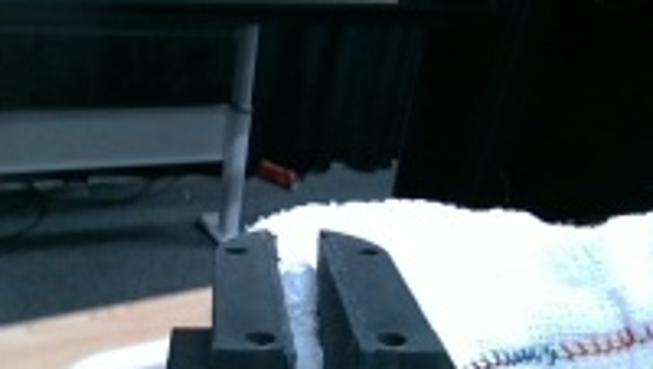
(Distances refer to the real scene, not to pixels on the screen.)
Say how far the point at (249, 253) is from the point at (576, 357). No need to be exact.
6 centimetres
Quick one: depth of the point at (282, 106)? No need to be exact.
241 centimetres
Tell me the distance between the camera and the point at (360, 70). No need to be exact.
253 centimetres
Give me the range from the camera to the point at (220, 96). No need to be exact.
223 centimetres
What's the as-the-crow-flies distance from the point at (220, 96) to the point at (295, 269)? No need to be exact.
217 centimetres
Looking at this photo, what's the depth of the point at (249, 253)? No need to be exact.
10 centimetres
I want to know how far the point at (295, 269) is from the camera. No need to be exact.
11 centimetres
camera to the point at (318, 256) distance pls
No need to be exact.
11 centimetres
